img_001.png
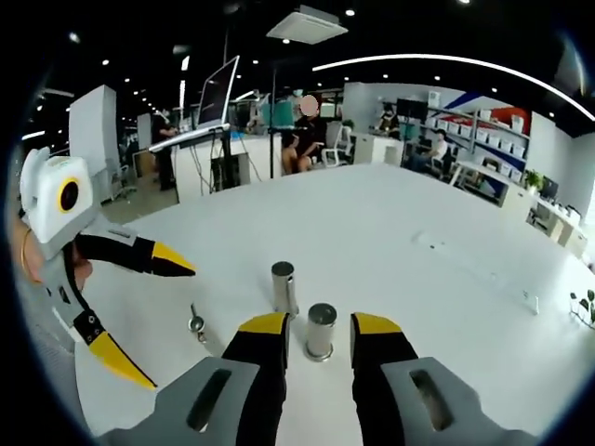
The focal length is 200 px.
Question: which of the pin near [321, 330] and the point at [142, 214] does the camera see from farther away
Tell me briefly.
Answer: The point at [142, 214], I'd say.

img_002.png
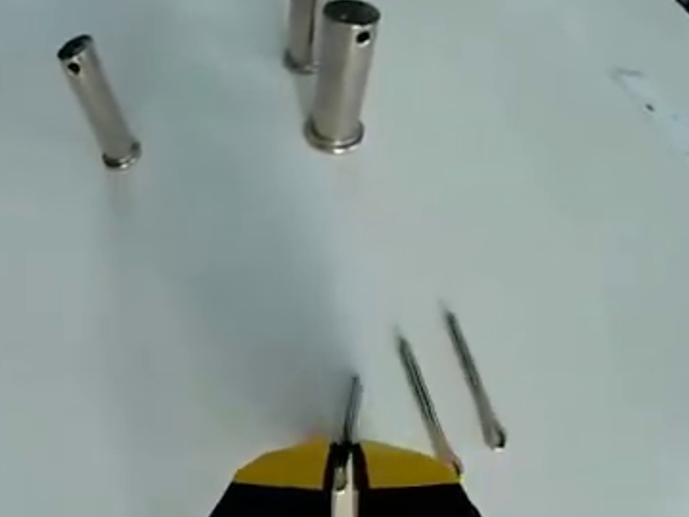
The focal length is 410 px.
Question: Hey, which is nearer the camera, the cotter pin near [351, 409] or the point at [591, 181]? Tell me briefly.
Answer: The cotter pin near [351, 409].

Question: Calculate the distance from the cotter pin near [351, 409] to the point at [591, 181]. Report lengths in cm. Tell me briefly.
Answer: About 17.6cm apart.

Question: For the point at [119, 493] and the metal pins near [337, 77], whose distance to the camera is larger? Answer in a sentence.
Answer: My answer is the metal pins near [337, 77].

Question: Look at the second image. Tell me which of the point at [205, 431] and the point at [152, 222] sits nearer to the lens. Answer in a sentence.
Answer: The point at [205, 431] sits closer.

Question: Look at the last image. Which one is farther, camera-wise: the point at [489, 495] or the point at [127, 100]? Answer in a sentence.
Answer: The more distant is the point at [127, 100].

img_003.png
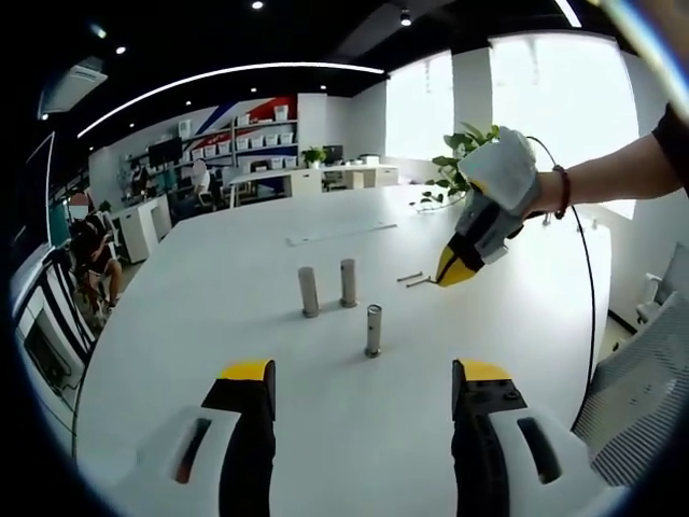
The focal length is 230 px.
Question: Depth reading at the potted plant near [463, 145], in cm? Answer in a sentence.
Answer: That's 76.1cm.

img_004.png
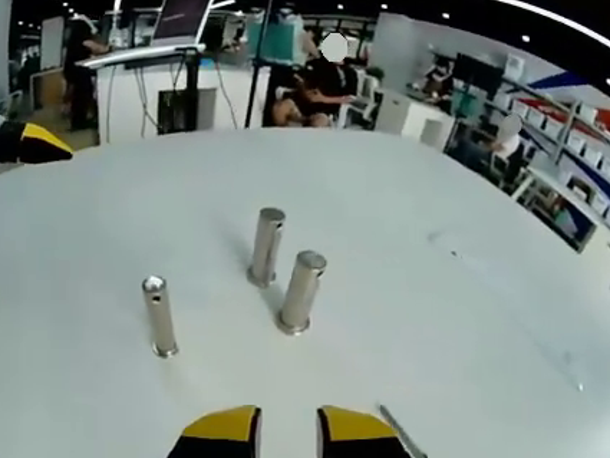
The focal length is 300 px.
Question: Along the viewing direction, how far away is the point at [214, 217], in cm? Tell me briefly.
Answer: Estimated at 32.2cm.

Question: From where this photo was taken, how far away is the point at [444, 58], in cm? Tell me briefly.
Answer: Roughly 436.0cm.

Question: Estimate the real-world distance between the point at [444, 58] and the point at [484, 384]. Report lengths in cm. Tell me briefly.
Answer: Approximately 573.9cm.

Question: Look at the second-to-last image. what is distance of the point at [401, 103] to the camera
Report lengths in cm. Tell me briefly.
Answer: 338.0cm or so.

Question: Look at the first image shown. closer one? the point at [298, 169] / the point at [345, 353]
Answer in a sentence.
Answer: I'd say the point at [345, 353].

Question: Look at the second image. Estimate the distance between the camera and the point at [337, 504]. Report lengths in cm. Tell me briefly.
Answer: About 11.8cm from the camera.

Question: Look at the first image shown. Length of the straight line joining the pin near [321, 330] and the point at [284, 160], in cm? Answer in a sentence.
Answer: I get 224.0cm.

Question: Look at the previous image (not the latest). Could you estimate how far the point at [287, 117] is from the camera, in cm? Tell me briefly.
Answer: Somewhere near 431.6cm.

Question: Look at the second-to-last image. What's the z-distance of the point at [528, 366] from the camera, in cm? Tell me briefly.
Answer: Estimated at 19.2cm.

